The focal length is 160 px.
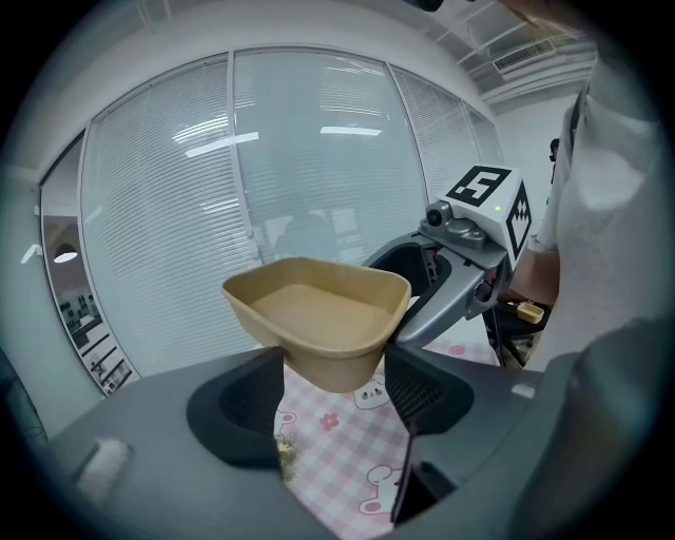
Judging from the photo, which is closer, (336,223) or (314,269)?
(314,269)

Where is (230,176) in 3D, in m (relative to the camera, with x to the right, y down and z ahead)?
(-0.479, -0.418, 0.567)

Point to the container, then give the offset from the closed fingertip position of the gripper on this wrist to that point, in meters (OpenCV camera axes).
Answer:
(316, 312), offset (-0.029, -0.011, 0.045)

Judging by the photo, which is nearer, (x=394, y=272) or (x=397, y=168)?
(x=394, y=272)

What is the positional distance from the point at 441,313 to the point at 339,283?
0.105 meters

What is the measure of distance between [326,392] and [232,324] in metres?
0.637

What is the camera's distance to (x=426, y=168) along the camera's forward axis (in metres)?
0.913

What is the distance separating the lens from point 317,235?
755 millimetres

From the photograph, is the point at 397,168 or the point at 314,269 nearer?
the point at 314,269

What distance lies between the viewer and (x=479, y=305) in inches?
4.64

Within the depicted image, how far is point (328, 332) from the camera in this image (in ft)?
0.426

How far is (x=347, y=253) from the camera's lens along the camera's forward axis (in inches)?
32.57

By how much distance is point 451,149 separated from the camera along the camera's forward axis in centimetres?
98.7

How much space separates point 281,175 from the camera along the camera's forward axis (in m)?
0.641

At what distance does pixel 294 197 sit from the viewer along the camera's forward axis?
68.4 cm

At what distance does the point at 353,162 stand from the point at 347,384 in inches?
36.31

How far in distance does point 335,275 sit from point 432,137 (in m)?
1.457

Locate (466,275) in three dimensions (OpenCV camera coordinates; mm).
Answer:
(95, 4, 98)
